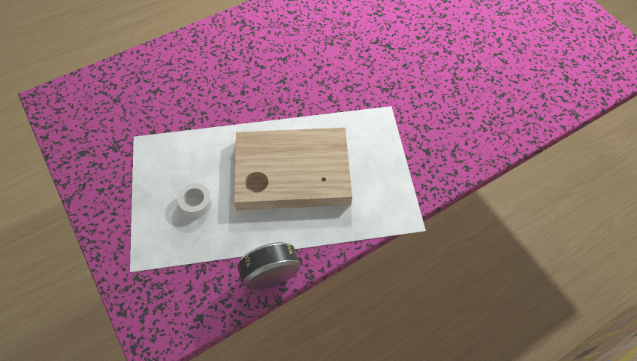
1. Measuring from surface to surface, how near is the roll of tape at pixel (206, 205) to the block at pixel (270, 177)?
Roughly 3.9 cm.
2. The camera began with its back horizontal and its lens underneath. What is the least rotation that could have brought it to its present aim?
Roughly 29 deg.
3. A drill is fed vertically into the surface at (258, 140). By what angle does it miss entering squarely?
Roughly 0 deg.
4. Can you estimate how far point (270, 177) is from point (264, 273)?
Roughly 17.7 cm.
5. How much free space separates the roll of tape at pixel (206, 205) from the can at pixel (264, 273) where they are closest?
Roughly 11.9 cm.
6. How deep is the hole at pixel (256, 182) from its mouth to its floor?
Roughly 2.1 cm.
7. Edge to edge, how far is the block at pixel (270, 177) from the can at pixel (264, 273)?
Roughly 8.3 cm.
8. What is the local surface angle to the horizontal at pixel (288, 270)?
Roughly 90 deg.
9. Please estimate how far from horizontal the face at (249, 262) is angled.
Roughly 35 deg.
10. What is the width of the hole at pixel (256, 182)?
Roughly 3.7 cm.
